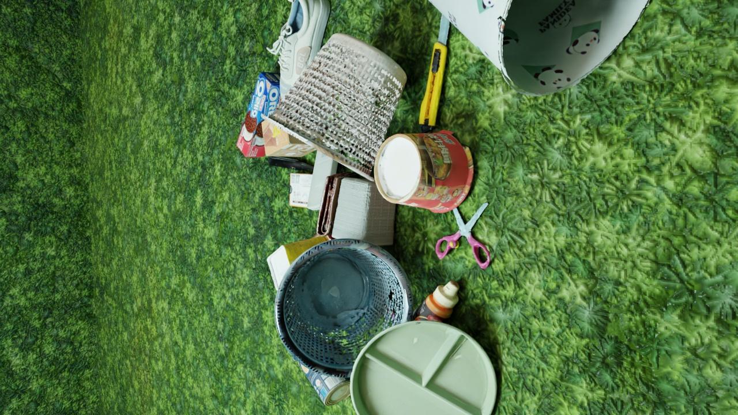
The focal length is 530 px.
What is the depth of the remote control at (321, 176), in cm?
107.7
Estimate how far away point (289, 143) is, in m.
1.101
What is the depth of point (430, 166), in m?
0.802
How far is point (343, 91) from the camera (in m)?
1.042
